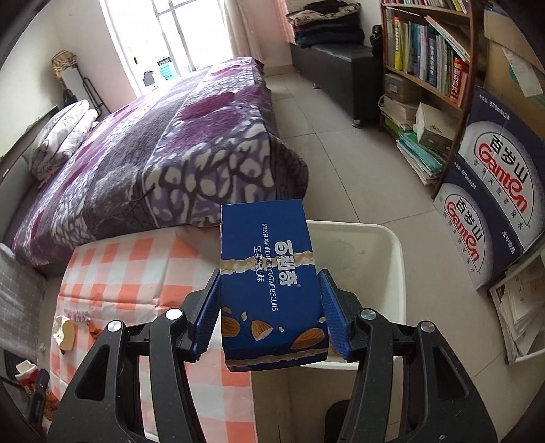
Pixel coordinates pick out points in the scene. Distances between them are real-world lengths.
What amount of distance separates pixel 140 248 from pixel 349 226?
1.357 ft

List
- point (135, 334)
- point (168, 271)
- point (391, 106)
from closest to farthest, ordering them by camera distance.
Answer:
1. point (135, 334)
2. point (168, 271)
3. point (391, 106)

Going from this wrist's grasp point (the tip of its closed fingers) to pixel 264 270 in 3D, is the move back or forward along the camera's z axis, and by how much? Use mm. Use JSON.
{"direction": "back", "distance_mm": 19}

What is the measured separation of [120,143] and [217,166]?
19.44 inches

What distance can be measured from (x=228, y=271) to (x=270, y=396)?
292mm

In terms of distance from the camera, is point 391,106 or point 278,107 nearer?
point 391,106

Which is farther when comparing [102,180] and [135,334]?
[102,180]

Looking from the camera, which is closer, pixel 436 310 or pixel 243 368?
pixel 243 368

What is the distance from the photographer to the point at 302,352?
0.297 ft

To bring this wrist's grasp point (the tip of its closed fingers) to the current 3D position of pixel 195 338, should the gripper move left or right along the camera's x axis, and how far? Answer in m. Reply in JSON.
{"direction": "left", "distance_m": 0.030}

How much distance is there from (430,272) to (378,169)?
1.478 ft

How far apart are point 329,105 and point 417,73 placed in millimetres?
708

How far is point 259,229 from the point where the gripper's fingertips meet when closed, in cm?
3.4

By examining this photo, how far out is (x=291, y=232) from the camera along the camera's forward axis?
12.4 centimetres

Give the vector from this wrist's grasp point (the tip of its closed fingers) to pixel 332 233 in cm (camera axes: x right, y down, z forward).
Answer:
(9.9, -1.7, 21.5)

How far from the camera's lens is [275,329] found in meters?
0.093

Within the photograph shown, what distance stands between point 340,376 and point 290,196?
445mm

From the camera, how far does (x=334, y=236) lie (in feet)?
1.143

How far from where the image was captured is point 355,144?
866 mm

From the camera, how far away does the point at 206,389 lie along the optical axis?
21.0 centimetres

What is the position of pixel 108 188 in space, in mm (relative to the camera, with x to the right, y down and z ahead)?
(-413, -85, 403)

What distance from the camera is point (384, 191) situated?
683 mm

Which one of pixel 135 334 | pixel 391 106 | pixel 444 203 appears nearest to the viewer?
pixel 135 334

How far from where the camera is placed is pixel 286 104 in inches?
49.86

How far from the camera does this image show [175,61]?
159.9 cm

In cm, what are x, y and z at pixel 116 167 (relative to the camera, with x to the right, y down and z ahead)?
(-43.4, -15.3, 45.0)

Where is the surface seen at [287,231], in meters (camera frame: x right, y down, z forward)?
(0.009, 0.005, 0.124)
